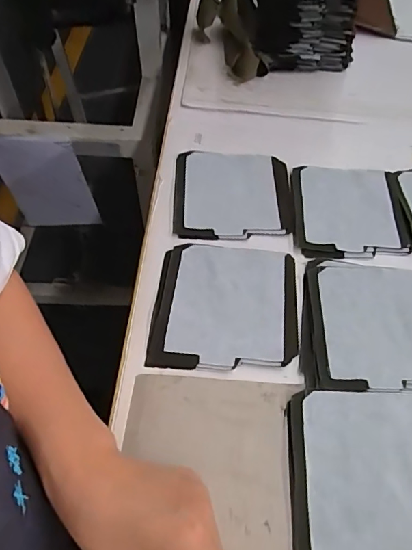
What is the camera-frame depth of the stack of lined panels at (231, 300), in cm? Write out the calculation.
Edge pixels: (154, 307), (297, 306)
True span across the line of sight ~ 13.8 cm
Apparent span = sqrt((297 - 154)**2 + (307 - 306)**2) = 143 px
Focal length ~ 450 px
Depth = focal length * true span / apparent span = 450 * 13.8 / 143 = 43.4 cm
